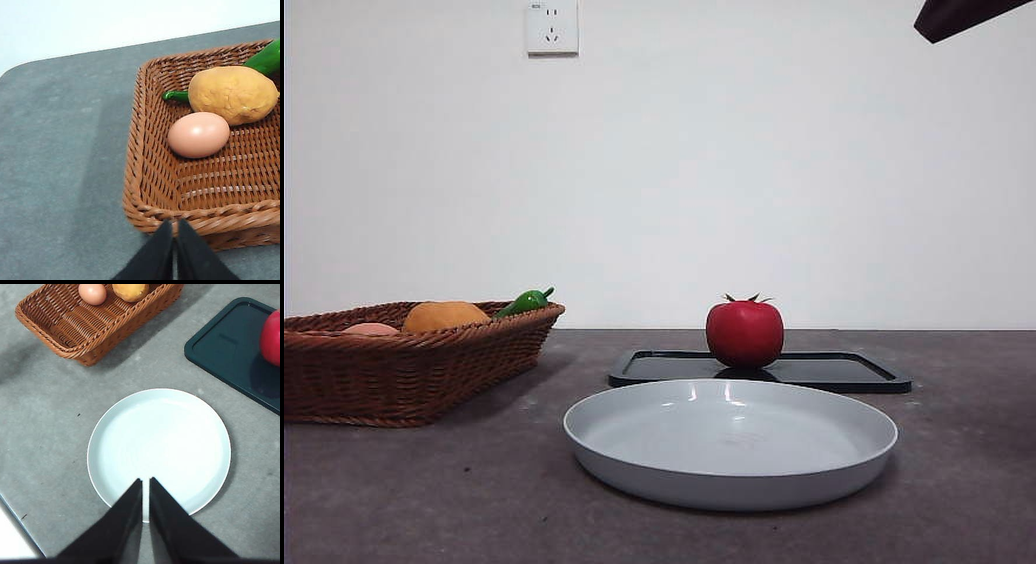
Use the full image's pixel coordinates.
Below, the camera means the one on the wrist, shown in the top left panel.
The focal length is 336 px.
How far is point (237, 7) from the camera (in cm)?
68.9
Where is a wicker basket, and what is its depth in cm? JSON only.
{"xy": [155, 193], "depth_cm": 25.6}
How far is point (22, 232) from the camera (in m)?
0.30
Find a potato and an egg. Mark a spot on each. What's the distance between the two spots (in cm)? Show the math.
Potato: pixel (234, 93), depth ≈ 33.3 cm
Egg: pixel (198, 134), depth ≈ 31.0 cm
Difference across the image ≈ 5.5 cm
Depth difference = 33.3 - 31.0 = 2.3 cm
Total distance = √(difference across the image² + depth difference²) = √(5.5² + 2.3²) = 6.0 cm
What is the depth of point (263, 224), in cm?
19.5
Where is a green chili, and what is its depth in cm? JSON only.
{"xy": [269, 55], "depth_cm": 38.2}
